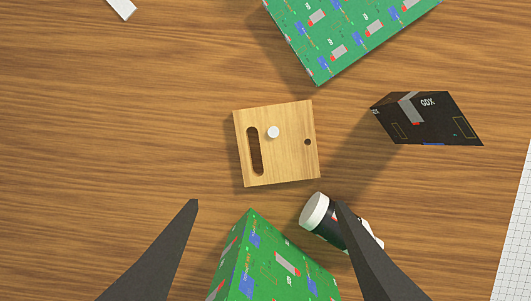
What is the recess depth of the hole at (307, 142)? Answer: 14 millimeters
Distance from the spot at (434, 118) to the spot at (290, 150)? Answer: 185 millimeters
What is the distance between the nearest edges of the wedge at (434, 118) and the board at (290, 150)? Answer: 82 millimeters
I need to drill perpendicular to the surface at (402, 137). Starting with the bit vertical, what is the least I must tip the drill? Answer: 76°
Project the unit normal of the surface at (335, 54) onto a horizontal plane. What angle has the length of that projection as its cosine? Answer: 90°
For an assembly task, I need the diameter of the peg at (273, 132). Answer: 16 millimeters
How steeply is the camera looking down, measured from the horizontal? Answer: 79°
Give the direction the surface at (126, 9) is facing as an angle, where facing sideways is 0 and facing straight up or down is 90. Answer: 90°
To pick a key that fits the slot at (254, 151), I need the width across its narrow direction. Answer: 17 millimeters
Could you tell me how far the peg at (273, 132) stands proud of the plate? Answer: 7 millimeters
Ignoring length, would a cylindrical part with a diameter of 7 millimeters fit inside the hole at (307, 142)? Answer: yes
